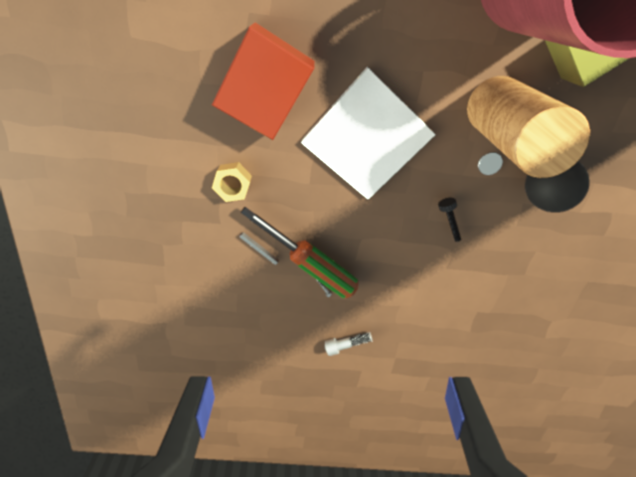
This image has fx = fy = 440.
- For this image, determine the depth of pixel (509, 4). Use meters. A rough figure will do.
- roughly 0.24 meters
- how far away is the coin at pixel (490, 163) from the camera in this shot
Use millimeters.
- roughly 340 millimeters
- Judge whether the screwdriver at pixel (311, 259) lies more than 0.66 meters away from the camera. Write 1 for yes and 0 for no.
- 0
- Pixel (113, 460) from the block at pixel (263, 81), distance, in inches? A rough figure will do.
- roughly 23 inches
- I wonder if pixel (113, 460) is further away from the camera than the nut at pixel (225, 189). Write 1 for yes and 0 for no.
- 1
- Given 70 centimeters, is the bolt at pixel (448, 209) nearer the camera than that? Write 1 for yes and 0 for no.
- 1
